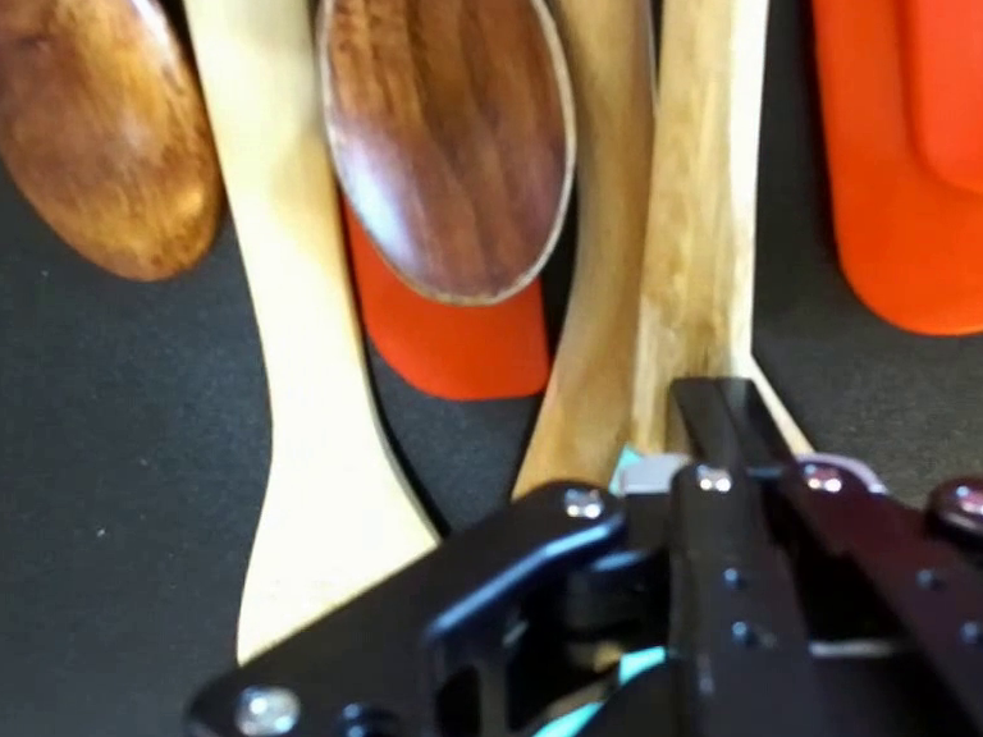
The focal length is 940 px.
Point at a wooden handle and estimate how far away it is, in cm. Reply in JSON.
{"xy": [703, 161], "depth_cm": 14.7}
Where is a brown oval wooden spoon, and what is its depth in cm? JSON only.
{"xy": [77, 63], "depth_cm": 16.4}
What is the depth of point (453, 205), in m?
0.16
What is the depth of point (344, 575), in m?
0.22
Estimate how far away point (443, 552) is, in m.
0.11
